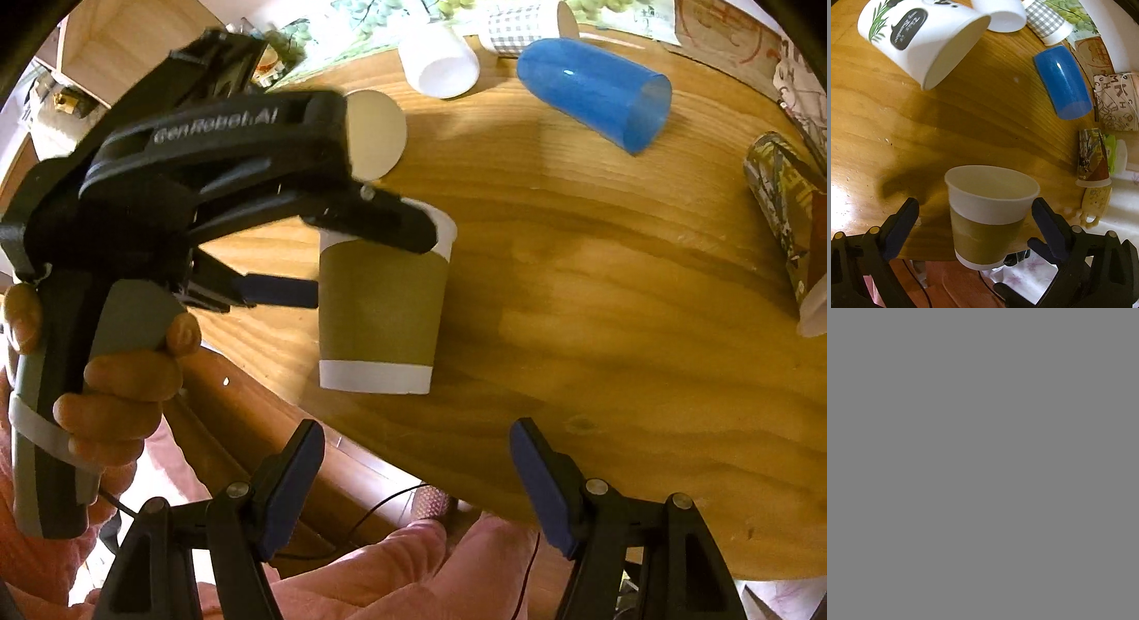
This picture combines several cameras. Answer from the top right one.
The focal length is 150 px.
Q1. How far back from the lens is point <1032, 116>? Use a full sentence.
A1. In camera coordinates, point <1032, 116> has a depth of 17.9 cm.

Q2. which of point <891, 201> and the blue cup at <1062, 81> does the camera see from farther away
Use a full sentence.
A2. Between the blue cup at <1062, 81> and point <891, 201>, the one that lies farther from the camera is the blue cup at <1062, 81>.

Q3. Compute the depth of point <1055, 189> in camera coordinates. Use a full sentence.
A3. Along the camera's viewing axis, point <1055, 189> is 23.2 cm out.

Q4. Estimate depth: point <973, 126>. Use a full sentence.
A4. Point <973, 126> has a depth from the camera of 13.6 cm.

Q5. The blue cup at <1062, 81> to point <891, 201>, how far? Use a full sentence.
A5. Between the blue cup at <1062, 81> and point <891, 201>, the distance is 23.2 cm.

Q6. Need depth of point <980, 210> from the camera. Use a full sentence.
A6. The distance between the camera and point <980, 210> comes out to 8.0 cm.

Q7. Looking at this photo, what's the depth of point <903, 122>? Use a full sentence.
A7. In this image, the depth of point <903, 122> is roughly 10.2 cm.

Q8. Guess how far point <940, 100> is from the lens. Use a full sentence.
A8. The camera is separated from point <940, 100> by 11.6 cm.

